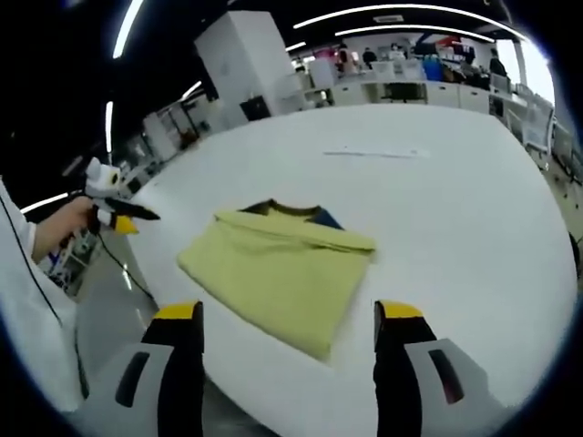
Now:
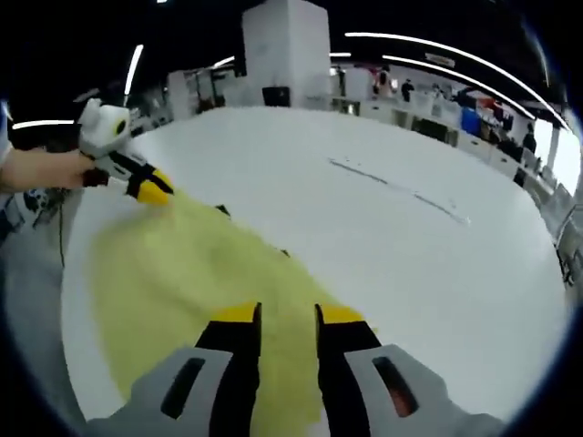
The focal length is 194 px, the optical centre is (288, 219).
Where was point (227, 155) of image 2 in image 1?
[250, 171]
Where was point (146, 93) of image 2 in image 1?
[127, 144]
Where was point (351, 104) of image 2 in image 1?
[322, 91]
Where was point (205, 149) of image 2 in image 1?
[228, 172]
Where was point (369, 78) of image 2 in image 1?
[330, 63]
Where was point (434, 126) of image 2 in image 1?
[402, 86]
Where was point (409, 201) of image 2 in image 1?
[383, 160]
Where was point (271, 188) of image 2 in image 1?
[296, 180]
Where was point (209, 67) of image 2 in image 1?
[179, 100]
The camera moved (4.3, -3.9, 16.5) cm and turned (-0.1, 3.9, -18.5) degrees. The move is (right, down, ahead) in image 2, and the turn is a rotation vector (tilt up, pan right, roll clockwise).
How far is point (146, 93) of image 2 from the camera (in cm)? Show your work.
Same point in image 1: (127, 144)
Lens distortion: too large to triangulate
Depth ≈ 372.0 cm
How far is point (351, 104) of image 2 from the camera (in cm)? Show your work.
Same point in image 1: (322, 91)
Lens distortion: too large to triangulate
Depth ≈ 288.1 cm
